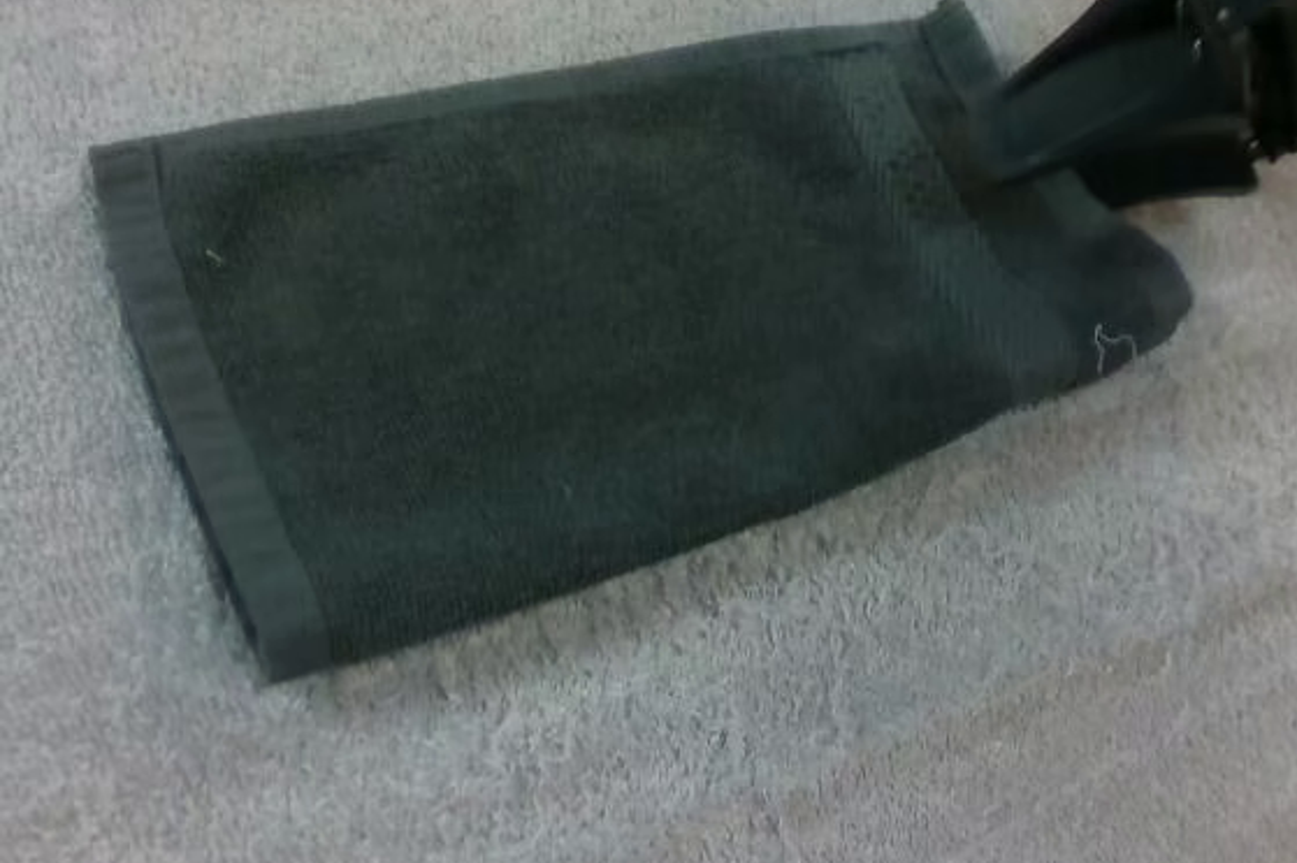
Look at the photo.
Query: Before the grasp: does the towel fit within a 4 inches grip aperture? Return JSON.
Result: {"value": false}
